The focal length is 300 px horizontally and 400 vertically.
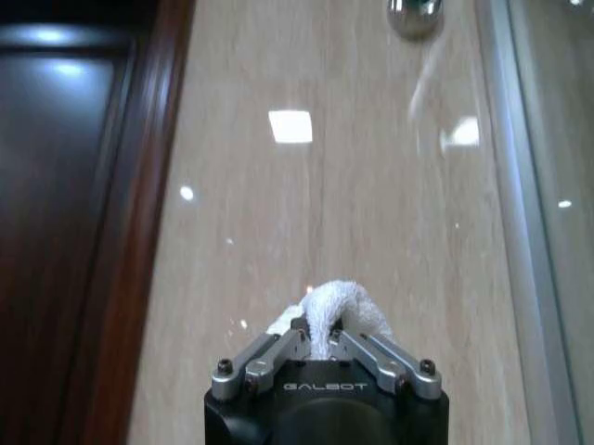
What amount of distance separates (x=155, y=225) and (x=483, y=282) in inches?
17.87

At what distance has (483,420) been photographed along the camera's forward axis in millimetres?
354

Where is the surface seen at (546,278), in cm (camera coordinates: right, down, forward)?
(29.7, 4.5, 36.1)

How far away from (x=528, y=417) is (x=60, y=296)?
1.909 feet

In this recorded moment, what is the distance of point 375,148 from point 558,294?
0.26 m

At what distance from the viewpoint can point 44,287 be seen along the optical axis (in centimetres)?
38.0

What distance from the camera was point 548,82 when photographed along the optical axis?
1.292ft

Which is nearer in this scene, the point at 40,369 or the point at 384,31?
the point at 40,369

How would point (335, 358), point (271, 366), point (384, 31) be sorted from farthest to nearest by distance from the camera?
1. point (384, 31)
2. point (335, 358)
3. point (271, 366)

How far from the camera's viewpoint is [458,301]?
1.278 ft

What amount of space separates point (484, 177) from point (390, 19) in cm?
23.5

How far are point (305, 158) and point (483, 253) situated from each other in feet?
0.87

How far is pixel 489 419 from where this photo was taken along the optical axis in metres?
0.35

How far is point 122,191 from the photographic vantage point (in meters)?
0.41

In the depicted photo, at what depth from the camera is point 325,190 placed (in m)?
0.44

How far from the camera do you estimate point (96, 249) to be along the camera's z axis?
15.36 inches

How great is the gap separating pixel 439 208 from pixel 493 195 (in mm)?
77

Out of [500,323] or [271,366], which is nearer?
[271,366]

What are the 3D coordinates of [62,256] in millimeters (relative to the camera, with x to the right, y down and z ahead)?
(-310, 27, 387)

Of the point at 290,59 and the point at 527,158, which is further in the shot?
the point at 290,59

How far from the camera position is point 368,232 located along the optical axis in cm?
42.2

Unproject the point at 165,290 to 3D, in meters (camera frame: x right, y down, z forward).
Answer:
(-0.189, 0.065, 0.416)

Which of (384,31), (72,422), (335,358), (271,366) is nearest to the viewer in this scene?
(271,366)
